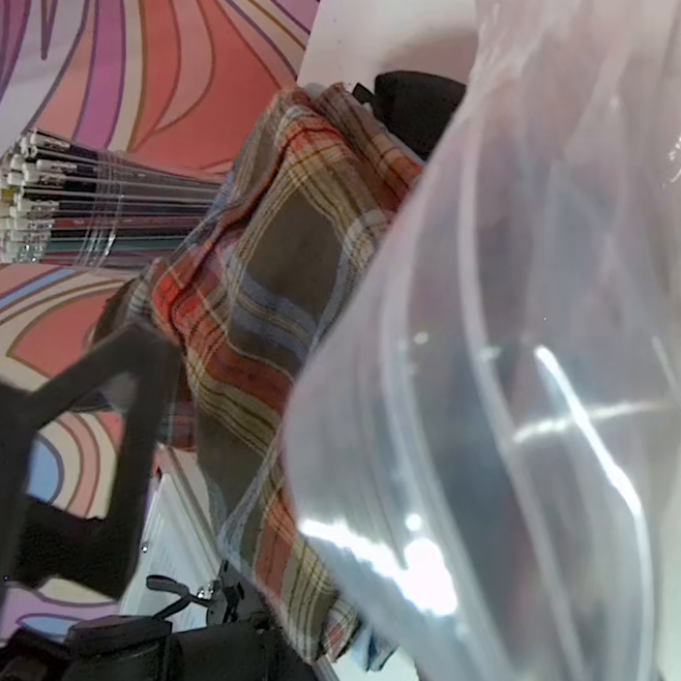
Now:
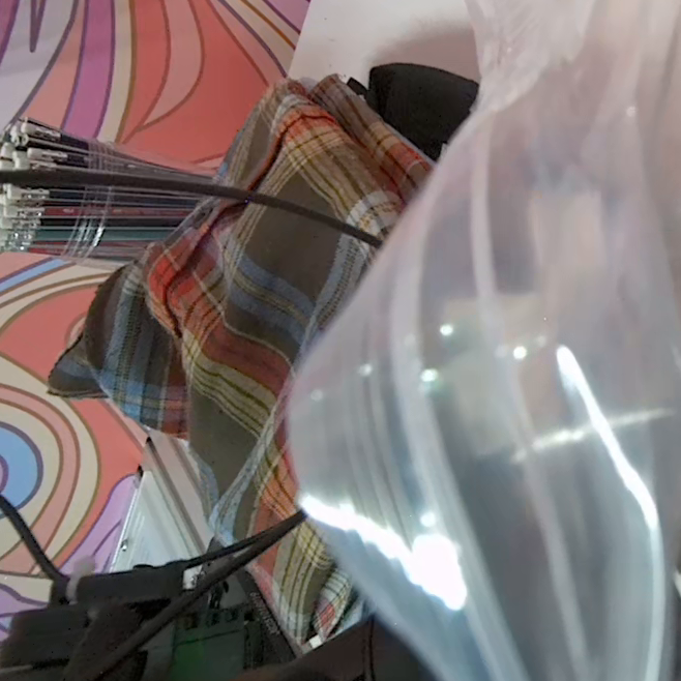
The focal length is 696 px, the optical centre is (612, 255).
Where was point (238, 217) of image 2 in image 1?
[241, 234]
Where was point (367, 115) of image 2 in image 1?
[371, 126]
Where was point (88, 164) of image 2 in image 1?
[98, 174]
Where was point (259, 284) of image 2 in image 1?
[261, 303]
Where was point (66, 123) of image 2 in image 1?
[78, 133]
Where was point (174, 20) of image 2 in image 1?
[184, 24]
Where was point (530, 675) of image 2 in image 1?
moved
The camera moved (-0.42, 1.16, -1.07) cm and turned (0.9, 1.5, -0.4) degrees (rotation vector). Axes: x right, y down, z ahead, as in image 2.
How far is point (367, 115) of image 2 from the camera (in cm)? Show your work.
Same point in image 1: (371, 126)
Lens distortion: small, but non-square pixels can throw off triangulation
Estimated depth ≈ 36.1 cm
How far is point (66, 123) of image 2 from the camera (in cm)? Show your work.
Same point in image 1: (78, 133)
Lens distortion: small, but non-square pixels can throw off triangulation
Estimated depth ≈ 59.9 cm
